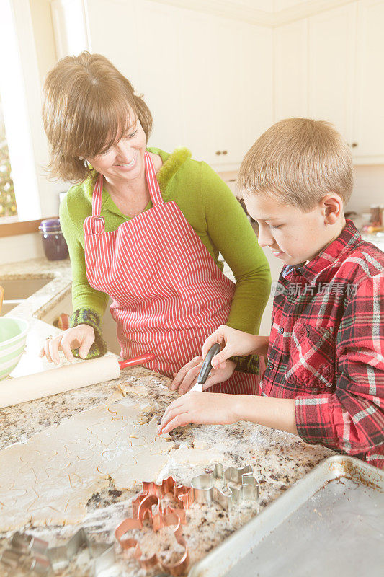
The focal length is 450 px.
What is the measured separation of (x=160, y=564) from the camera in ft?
1.53

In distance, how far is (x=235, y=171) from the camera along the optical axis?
300cm

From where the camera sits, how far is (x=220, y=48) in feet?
8.64

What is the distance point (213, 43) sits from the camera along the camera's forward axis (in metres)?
2.60

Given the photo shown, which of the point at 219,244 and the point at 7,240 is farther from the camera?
the point at 7,240

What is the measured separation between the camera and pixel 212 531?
51 centimetres

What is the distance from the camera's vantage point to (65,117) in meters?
0.94

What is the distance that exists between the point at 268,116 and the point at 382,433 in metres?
2.79

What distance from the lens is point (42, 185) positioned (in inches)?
92.6

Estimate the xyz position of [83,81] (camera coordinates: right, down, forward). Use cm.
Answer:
(-22, -42, 92)

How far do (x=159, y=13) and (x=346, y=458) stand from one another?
7.94ft

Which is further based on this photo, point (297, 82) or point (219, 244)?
point (297, 82)

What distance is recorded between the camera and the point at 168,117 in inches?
97.7

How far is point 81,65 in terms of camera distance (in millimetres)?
956

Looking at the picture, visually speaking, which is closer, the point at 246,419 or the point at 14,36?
the point at 246,419

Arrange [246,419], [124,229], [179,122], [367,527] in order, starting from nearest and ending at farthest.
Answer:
[367,527] < [246,419] < [124,229] < [179,122]

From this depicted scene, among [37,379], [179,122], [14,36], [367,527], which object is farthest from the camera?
[179,122]

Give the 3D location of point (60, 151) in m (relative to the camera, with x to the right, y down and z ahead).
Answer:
(-0.30, -0.31, 1.02)

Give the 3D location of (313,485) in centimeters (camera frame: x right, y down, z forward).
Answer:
(15, 25, 56)

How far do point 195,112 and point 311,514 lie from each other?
2.43m

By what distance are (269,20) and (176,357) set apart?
2.59 meters

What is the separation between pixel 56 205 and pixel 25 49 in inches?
29.6

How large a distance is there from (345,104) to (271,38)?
68cm
